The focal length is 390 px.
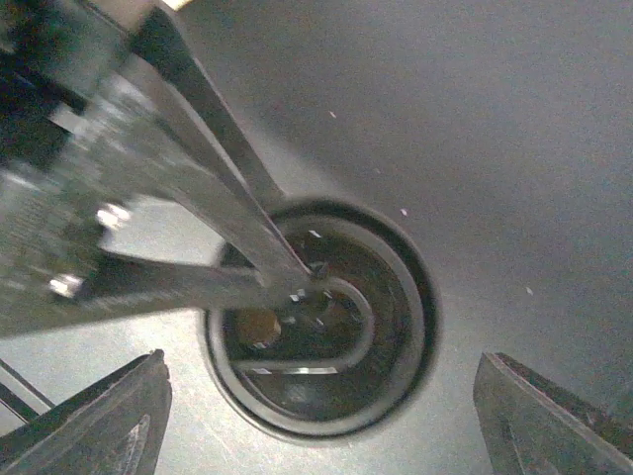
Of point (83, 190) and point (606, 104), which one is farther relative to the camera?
point (606, 104)

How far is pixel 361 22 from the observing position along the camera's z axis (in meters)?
0.255

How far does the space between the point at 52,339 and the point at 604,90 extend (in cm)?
39.6

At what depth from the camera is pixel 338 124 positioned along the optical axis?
25.3 cm

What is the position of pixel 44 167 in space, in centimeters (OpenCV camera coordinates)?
(-4.6, -1.2, 6.6)

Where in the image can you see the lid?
(321, 332)

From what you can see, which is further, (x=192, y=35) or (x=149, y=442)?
(x=192, y=35)

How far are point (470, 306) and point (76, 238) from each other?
0.734ft

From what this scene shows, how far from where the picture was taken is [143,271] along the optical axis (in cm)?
10.4

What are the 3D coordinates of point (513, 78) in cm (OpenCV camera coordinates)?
(13.0, -10.3, 24.7)

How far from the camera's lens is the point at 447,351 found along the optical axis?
0.242 meters

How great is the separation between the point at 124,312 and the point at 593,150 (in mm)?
277

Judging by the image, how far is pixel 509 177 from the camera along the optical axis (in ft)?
0.801

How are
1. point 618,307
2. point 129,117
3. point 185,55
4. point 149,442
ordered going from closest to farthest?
point 129,117 → point 149,442 → point 185,55 → point 618,307

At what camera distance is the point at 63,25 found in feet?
0.230

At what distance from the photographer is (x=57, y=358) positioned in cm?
25.8

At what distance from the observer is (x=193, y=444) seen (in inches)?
9.82

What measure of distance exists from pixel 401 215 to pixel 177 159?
0.192m
